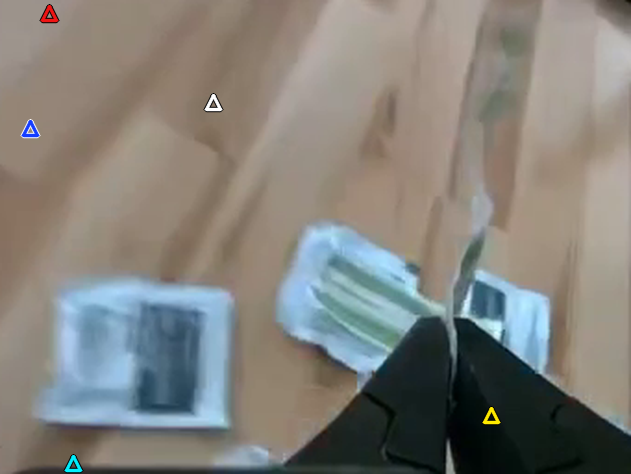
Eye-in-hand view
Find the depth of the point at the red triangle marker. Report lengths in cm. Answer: Roughly 25.0 cm.
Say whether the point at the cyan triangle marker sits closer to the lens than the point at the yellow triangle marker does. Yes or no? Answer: No.
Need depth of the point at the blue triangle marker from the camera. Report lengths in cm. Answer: Roughly 22.6 cm.
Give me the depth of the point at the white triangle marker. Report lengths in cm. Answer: Roughly 26.3 cm.
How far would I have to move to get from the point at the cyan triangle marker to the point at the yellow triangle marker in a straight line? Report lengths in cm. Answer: Roughly 15.3 cm.
